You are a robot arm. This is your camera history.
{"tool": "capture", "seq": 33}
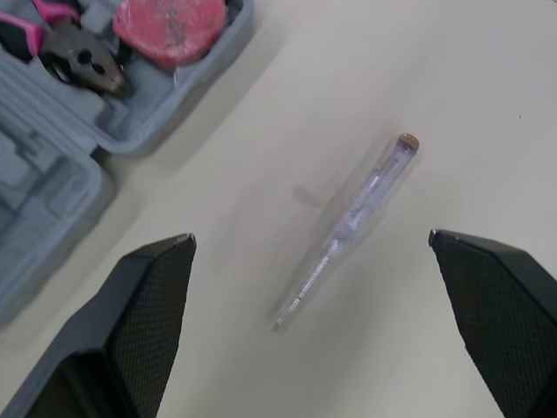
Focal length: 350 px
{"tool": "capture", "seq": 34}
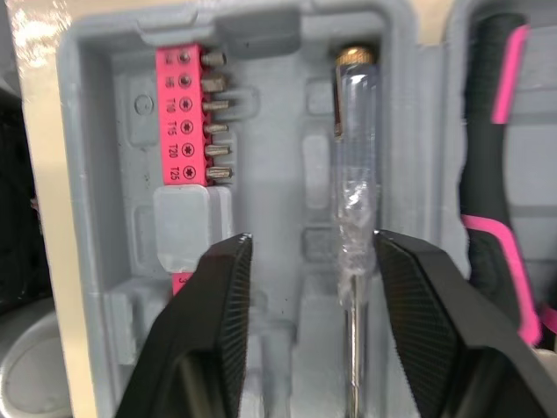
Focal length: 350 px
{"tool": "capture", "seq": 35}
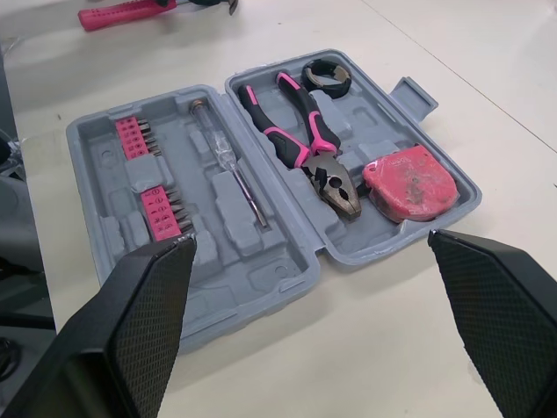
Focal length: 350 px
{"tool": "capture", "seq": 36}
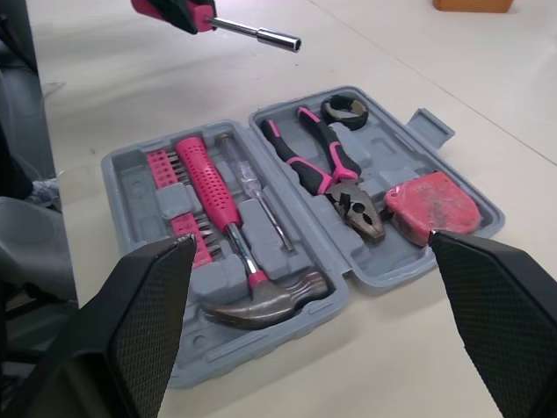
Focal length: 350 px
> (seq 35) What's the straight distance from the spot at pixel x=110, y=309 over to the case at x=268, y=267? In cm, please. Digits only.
15.5
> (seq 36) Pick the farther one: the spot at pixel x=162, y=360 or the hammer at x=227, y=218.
hammer at x=227, y=218
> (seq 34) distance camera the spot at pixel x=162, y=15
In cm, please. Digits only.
11.4
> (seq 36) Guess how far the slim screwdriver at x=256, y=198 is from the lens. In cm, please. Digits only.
26.4
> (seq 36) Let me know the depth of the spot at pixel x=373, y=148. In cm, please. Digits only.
30.1
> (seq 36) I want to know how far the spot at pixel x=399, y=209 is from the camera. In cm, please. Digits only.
24.5
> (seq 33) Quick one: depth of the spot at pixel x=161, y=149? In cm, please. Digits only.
20.2
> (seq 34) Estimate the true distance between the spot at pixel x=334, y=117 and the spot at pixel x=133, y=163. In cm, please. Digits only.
8.0
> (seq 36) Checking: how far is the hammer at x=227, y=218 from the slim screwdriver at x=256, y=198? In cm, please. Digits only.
3.0
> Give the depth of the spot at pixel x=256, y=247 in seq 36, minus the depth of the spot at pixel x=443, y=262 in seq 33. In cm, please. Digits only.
13.6
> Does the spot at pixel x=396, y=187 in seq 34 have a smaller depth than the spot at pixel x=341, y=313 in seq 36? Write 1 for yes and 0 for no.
1
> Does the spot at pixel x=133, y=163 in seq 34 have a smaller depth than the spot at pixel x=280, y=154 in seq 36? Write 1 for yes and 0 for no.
1
